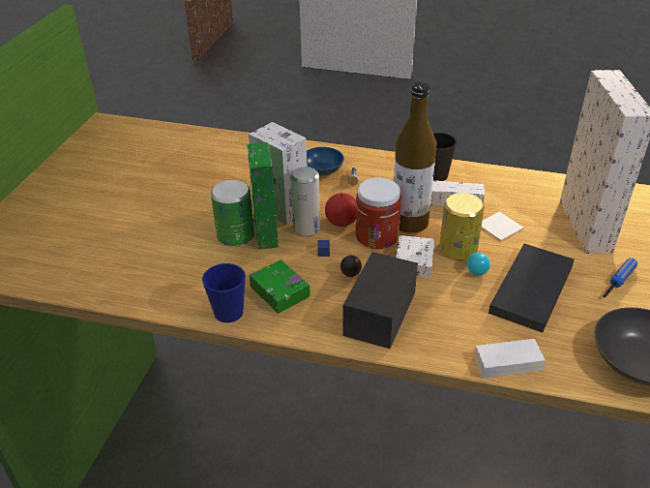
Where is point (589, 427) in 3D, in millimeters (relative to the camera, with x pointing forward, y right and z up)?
(2111, 806, -559)

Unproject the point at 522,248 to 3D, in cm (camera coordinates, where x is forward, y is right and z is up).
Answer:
(132.0, 37.5, -0.8)

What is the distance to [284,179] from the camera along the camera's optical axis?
4.437 feet

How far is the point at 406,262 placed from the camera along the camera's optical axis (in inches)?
47.80

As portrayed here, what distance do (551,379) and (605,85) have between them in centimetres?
53.3

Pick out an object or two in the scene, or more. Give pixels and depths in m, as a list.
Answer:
- jar (377,213): 1.297 m
- block (509,358): 1.103 m
- box (417,253): 1.302 m

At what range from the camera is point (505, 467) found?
201.2cm

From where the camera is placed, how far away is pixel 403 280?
1.180 m

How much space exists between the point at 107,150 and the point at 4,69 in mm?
284

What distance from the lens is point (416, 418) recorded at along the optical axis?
2150 millimetres

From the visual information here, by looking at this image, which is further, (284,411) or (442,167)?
(284,411)

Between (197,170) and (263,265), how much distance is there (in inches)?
14.40

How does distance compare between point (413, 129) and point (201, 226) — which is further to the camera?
point (201, 226)

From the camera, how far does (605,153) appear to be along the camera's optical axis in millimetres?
1234

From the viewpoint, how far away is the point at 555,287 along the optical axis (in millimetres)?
1235

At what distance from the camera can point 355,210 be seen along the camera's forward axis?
1384 millimetres

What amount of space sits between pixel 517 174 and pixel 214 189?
676 mm
